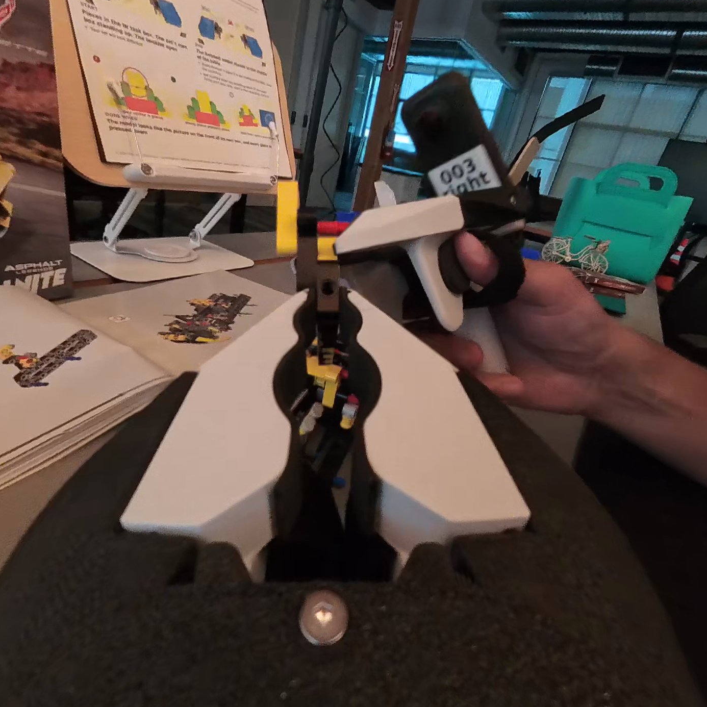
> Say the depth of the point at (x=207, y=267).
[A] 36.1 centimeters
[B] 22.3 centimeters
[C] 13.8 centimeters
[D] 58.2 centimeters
D
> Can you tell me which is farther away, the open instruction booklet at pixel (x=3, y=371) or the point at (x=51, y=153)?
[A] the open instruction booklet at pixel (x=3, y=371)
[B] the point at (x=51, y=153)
B
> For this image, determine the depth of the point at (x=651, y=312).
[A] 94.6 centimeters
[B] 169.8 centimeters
A
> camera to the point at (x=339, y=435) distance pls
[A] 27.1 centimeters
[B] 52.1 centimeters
A
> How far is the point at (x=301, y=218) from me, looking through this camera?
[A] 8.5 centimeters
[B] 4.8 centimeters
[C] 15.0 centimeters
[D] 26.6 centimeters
C
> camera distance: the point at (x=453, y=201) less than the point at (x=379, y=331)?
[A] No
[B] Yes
A
